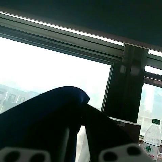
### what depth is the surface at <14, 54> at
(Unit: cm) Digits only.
87.5

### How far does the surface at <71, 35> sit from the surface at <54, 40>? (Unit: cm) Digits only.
9.7

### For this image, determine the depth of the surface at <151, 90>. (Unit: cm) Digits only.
96.2

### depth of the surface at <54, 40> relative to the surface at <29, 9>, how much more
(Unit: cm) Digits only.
30.4

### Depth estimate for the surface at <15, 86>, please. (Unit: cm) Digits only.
87.8

